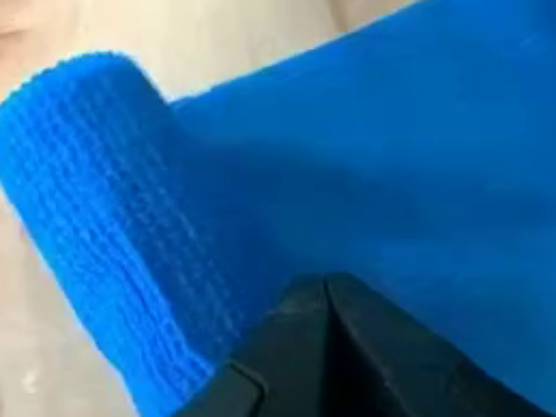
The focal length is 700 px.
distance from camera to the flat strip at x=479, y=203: 11.2 cm
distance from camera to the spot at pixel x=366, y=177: 11.3 cm
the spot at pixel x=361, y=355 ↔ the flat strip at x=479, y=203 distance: 4.4 cm
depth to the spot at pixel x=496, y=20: 11.7 cm
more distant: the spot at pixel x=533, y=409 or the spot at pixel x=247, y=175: the spot at pixel x=247, y=175
